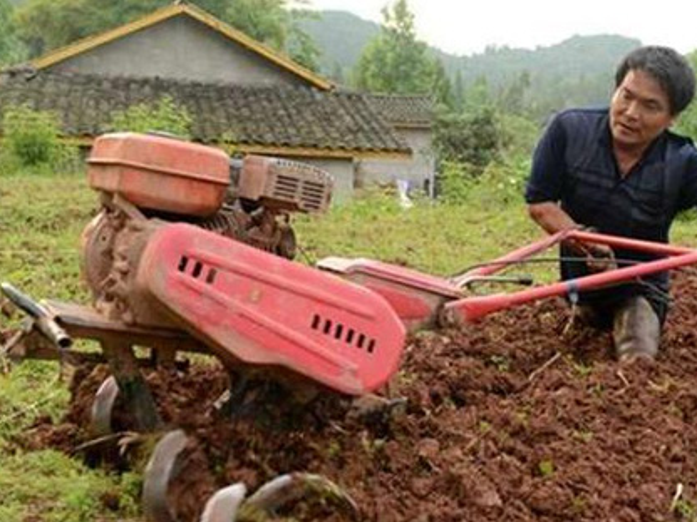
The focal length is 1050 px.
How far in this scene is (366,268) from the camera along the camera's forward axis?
342cm

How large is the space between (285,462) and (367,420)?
473 mm

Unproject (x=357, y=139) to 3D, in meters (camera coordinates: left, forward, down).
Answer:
(-0.16, 18.50, -2.14)

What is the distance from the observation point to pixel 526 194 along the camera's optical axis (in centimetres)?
477

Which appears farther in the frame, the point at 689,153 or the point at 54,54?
the point at 54,54

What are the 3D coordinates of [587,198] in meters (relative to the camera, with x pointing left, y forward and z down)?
(-1.07, 4.66, -0.28)

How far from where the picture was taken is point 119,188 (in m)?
2.71

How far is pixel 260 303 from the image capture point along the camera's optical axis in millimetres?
2694

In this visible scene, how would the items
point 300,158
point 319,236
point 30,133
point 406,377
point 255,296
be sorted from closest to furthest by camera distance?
point 255,296 < point 406,377 < point 319,236 < point 30,133 < point 300,158

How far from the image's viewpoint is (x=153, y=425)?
2999 mm

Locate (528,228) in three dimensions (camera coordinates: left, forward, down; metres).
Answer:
(-1.75, 10.11, -0.32)

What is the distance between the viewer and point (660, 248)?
4.23 meters

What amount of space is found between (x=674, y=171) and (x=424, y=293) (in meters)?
1.59

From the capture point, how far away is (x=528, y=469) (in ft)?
10.9

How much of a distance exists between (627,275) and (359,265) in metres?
1.16

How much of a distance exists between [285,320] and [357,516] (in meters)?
0.54

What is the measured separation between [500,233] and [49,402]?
21.0ft

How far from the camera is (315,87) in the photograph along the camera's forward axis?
23.3 m

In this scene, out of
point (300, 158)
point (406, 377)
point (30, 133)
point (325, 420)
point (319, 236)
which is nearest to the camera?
point (325, 420)

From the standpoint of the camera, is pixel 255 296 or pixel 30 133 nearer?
pixel 255 296

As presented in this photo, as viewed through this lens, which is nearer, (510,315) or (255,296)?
(255,296)

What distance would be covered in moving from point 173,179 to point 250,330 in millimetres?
443

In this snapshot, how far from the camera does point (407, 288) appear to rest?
3.46 m
